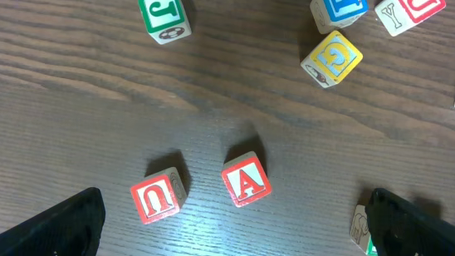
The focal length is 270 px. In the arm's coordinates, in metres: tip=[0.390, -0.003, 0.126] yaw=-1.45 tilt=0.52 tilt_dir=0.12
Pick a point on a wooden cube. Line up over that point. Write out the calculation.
Wooden cube: at (159, 194)
Where the gripper would land: (231, 162)
Gap right in the picture: about -0.052 m
Gap up in the picture: about -0.024 m
Picture right, in the arm's axes = (cos(yaw), sin(yaw)) = (cos(-1.45), sin(-1.45)) = (0.121, -0.993)
Picture up, in the arm's axes = (-sin(yaw), cos(yaw)) = (0.993, 0.121)
Move = gap right * picture right + gap up * picture up = -0.052 * (0.121, -0.993) + (-0.024) * (0.993, 0.121) = (-0.030, 0.049) m
New position = tip + move = (0.390, -0.003) + (-0.030, 0.049) = (0.360, 0.046) m
Distance to move = sqrt((-0.030)^2 + 0.049^2) = 0.057 m
Lined up to begin with (within 0.02 m)? 0.057 >= 0.02, so no
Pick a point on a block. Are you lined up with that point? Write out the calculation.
Block: at (416, 1)
Where the gripper would land: (231, 162)
Gap right in the picture: about 0.139 m
Gap up in the picture: about 0.121 m
Picture right, in the arm's axes = (cos(yaw), sin(yaw)) = (cos(-1.45), sin(-1.45)) = (0.121, -0.993)
Picture up, in the arm's axes = (-sin(yaw), cos(yaw)) = (0.993, 0.121)
Move = gap right * picture right + gap up * picture up = 0.139 * (0.121, -0.993) + 0.121 * (0.993, 0.121) = (0.137, -0.123) m
New position = tip + move = (0.390, -0.003) + (0.137, -0.123) = (0.527, -0.126) m
Distance to move = sqrt(0.137^2 + (-0.123)^2) = 0.184 m
Lined up (within 0.02 m)? 0.184 >= 0.02, so no
